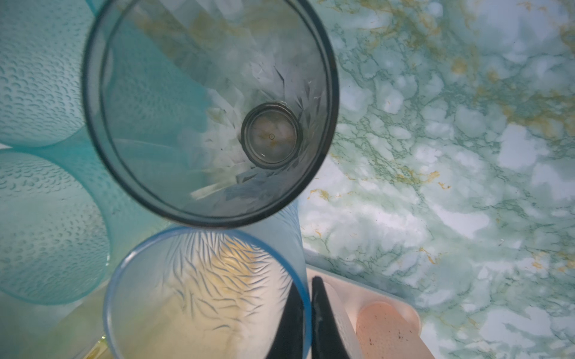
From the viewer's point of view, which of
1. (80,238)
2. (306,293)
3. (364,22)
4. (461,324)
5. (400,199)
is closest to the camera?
(306,293)

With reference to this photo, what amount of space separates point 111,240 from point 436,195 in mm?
266

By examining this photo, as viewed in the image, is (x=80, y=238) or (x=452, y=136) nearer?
(x=80, y=238)

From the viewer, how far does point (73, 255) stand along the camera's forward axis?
0.342ft

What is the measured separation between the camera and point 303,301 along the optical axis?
3.09 inches

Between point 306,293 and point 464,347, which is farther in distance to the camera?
point 464,347

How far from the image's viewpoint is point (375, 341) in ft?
0.602

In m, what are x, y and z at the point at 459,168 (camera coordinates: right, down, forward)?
(0.163, -0.006, 0.212)

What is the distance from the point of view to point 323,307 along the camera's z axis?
0.074 metres

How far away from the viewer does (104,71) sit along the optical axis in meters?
0.062

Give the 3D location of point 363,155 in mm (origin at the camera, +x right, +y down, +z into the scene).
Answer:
(62, -18, 210)

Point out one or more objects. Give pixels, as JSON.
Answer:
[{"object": "pale blue glass", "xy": [202, 295]}, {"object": "grey glass", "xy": [211, 108]}]

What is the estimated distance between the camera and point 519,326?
245 mm

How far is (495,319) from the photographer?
0.243 m

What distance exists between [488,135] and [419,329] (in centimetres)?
21.2

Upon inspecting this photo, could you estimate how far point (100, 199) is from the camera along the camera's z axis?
0.099m

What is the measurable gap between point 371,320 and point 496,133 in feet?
0.728

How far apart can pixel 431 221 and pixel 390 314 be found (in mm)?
102
